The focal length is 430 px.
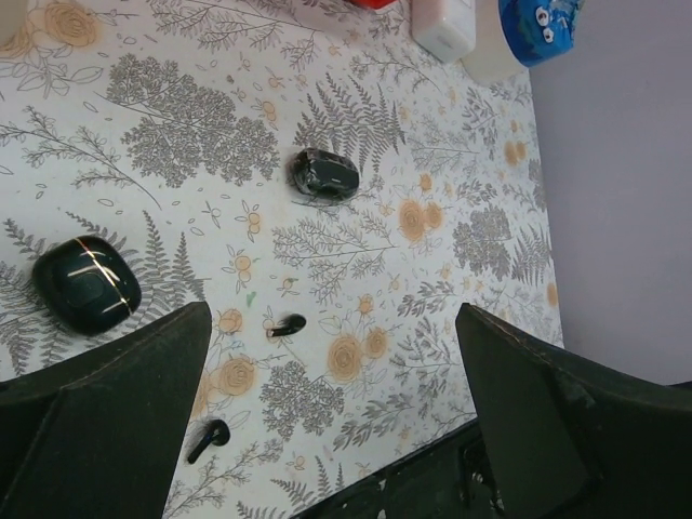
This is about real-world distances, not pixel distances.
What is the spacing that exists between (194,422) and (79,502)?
21.7 cm

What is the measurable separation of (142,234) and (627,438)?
0.892 feet

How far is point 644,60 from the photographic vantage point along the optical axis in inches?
25.14

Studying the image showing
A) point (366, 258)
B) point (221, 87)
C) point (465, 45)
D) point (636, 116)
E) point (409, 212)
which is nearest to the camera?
point (221, 87)

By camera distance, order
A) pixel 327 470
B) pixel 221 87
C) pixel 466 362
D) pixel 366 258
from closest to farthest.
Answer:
pixel 466 362, pixel 221 87, pixel 327 470, pixel 366 258

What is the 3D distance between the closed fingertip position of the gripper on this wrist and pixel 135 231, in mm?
178

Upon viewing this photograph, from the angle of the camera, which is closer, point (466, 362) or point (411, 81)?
point (466, 362)

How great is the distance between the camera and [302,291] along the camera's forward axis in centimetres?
35.2

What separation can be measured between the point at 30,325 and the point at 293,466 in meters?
0.208

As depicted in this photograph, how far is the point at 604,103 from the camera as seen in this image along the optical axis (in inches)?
26.74

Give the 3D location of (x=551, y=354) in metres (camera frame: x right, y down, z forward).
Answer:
(0.050, 0.021, 0.098)

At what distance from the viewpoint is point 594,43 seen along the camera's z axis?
68.9 centimetres

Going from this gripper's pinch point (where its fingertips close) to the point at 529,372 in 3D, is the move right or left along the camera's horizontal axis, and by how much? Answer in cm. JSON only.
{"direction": "right", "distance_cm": 4.5}

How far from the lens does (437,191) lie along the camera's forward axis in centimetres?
49.8

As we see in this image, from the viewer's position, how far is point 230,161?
320 millimetres

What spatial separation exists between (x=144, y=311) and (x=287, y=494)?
0.177 meters

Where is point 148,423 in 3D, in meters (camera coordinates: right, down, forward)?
(-0.046, 0.039, 0.103)

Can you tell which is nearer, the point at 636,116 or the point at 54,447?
the point at 54,447

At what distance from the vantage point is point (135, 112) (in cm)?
27.6

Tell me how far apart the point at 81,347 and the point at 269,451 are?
15.3 centimetres

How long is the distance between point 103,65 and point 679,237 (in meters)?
0.745

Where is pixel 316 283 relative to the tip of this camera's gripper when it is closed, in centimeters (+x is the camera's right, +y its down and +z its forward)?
(-1.7, -0.1, 21.3)

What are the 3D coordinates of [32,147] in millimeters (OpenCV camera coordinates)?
(-172, -65, 236)

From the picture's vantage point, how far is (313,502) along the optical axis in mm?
337

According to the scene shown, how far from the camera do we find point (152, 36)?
0.949 feet

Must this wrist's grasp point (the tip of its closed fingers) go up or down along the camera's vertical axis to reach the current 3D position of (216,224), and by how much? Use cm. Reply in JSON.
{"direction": "up", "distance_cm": 4.6}

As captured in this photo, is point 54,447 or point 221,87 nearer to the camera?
point 54,447
